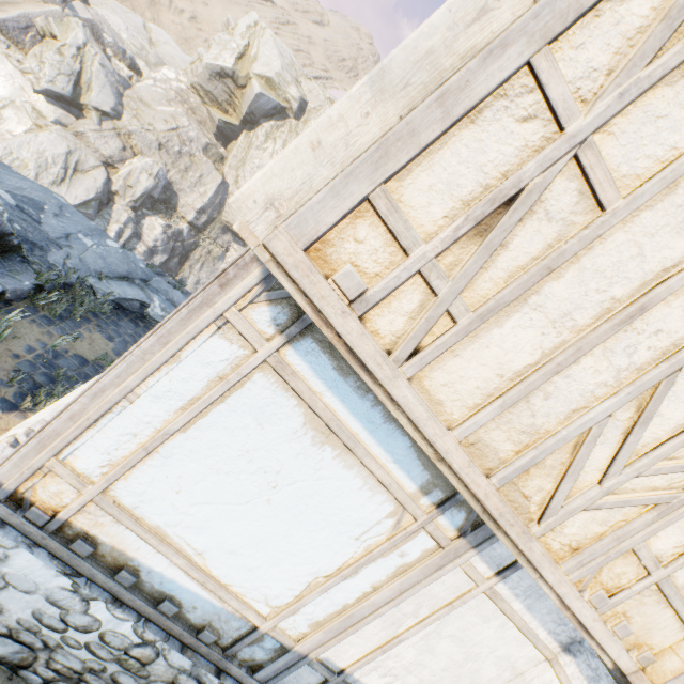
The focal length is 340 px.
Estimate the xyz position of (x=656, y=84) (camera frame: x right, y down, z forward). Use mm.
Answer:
(1464, -1196, 1591)

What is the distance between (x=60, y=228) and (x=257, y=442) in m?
7.34

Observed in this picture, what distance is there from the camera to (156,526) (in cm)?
280

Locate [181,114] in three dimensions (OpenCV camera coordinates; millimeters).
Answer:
(-13183, -18615, 28031)

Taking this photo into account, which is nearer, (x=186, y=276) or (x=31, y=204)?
(x=31, y=204)

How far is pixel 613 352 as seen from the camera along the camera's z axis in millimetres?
1970

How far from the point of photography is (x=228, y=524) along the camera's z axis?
2846 millimetres

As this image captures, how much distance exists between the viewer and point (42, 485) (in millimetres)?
2631

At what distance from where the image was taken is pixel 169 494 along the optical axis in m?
2.73

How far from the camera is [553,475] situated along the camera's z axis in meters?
2.19

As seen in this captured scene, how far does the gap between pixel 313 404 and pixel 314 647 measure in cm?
255

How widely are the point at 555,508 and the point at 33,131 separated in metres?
31.2

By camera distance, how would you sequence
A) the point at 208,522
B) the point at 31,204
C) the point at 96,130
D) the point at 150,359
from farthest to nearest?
the point at 96,130 → the point at 31,204 → the point at 208,522 → the point at 150,359

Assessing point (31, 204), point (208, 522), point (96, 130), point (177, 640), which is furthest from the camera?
point (96, 130)

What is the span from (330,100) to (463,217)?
37.9m

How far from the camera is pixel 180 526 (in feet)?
9.25

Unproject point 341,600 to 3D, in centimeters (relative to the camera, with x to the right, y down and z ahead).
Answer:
(0, 239, 317)

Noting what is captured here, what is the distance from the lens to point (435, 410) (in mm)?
2002

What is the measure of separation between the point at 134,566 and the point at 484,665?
3.62 meters

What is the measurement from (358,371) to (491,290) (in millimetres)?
839

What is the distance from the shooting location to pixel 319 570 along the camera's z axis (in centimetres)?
305

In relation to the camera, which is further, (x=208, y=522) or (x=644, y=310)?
(x=208, y=522)

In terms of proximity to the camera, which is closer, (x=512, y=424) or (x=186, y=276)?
(x=512, y=424)
